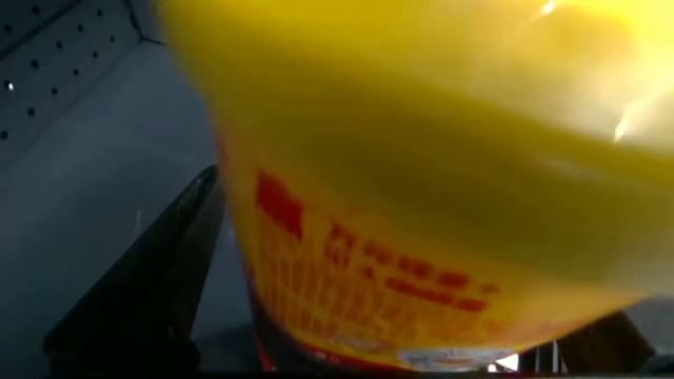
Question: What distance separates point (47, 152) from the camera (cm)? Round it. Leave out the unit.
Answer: 25

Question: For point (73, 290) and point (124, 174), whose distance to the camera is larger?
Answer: point (124, 174)

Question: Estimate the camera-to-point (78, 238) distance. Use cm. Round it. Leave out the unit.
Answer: 22

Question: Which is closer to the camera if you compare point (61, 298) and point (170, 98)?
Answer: point (61, 298)

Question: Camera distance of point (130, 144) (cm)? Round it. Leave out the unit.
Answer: 26

